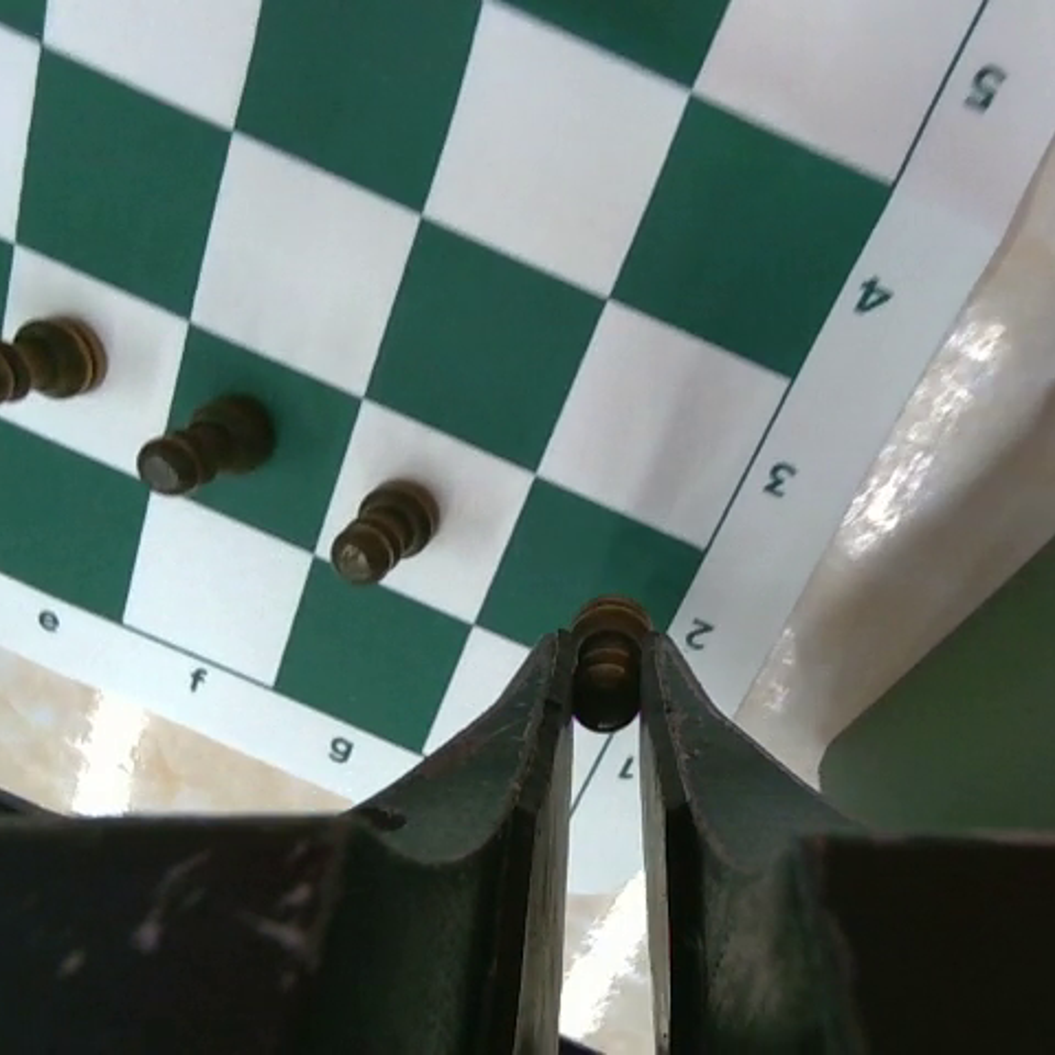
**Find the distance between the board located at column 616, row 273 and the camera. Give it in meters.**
It's 0.156 m away.

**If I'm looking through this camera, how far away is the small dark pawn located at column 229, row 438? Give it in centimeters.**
The depth is 16.3 cm.

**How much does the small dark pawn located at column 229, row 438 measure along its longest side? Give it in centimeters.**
Best guess, 2.8 cm.

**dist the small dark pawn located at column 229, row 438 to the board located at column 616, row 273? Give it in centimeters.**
Close to 8.0 cm.

